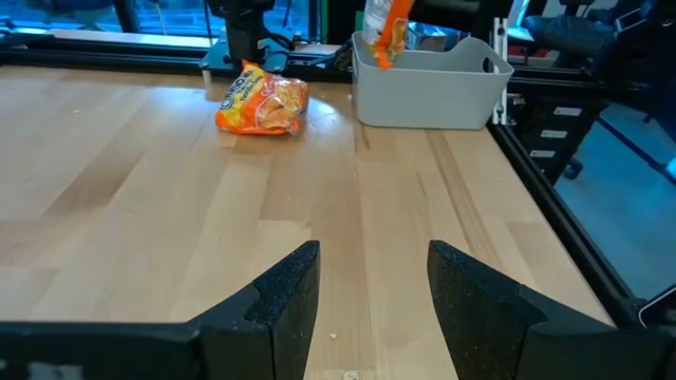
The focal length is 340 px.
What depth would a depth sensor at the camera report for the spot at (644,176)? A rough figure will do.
Its depth is about 1.86 m.
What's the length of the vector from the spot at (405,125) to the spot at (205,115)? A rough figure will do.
It comes to 0.26 m.
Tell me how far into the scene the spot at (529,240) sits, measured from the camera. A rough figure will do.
0.32 m, roughly.
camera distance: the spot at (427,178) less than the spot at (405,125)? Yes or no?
yes
